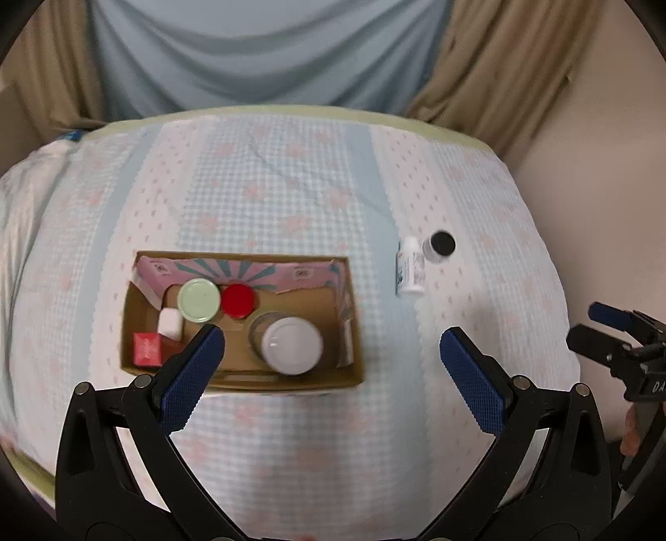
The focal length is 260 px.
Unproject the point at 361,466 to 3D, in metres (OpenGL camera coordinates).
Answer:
(0.044, -0.311, -0.289)

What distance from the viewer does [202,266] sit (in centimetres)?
33.4

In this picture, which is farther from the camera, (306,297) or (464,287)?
(464,287)

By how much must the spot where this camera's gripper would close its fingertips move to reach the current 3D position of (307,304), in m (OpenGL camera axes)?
(-0.039, -0.036, -0.272)

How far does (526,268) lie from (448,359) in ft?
1.972

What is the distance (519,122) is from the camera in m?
0.651

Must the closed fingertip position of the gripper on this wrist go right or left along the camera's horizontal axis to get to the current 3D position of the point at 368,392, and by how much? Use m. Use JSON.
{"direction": "right", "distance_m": 0.055}

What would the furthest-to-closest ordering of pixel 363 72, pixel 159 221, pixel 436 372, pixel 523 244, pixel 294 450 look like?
1. pixel 363 72
2. pixel 523 244
3. pixel 159 221
4. pixel 436 372
5. pixel 294 450

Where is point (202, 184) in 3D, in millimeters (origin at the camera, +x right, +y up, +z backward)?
(-289, 165, -497)

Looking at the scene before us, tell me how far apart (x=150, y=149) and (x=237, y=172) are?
1.018 feet

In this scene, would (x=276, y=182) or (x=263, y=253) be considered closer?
(x=263, y=253)

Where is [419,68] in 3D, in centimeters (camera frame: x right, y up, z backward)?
(30.8, 67.7, -67.7)

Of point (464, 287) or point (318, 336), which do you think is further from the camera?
point (464, 287)

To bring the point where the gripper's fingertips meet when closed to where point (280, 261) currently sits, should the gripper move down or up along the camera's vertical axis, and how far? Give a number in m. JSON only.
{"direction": "up", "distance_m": 0.033}

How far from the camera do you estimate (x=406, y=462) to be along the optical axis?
295mm

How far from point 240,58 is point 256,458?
3.314 ft

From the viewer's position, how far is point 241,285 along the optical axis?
0.365 metres

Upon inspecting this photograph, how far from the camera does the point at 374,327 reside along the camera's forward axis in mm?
407

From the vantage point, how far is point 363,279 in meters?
0.446

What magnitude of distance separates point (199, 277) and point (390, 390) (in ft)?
1.134

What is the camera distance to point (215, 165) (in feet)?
1.728

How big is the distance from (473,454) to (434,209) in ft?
1.716

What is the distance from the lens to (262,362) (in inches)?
13.65

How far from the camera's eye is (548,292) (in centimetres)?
48.3

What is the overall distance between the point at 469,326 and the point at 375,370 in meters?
0.204

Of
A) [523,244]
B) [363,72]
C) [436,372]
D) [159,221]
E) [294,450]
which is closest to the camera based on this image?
[294,450]

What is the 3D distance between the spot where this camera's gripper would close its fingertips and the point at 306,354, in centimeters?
17.4
